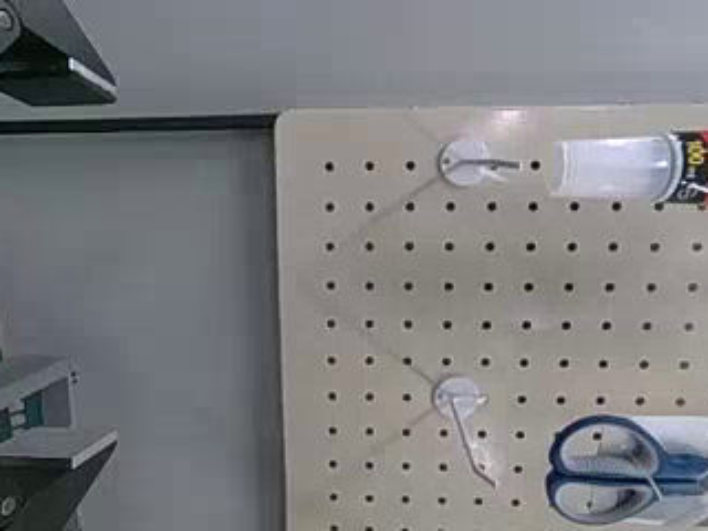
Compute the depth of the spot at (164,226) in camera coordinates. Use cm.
Somewhere near 38.5 cm.
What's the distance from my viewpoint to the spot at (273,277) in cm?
Estimated at 38.7 cm.
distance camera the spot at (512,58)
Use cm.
Estimated at 35.5 cm.
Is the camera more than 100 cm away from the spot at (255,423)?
no
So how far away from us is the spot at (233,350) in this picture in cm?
Estimated at 40.0 cm.
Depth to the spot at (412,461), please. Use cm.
I'd estimate 37.5 cm.
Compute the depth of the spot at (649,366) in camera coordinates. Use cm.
That's 35.4 cm.
